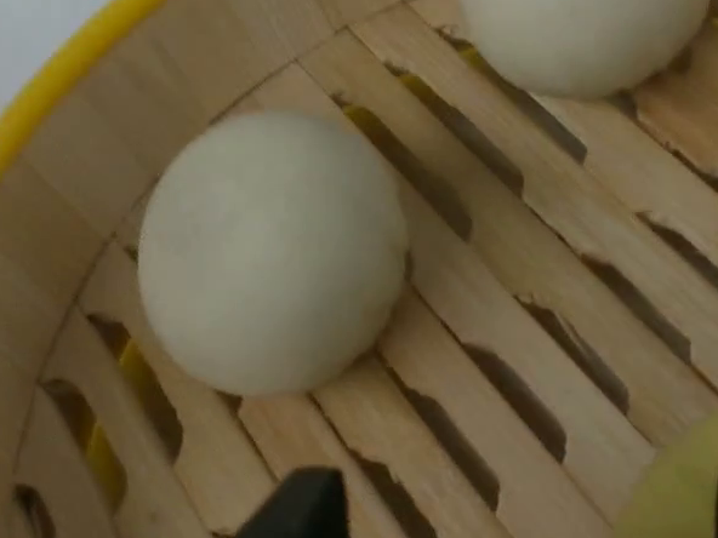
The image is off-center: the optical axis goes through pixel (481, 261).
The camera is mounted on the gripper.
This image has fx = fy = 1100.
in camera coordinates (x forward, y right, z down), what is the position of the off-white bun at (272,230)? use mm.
(192, -37, -5)
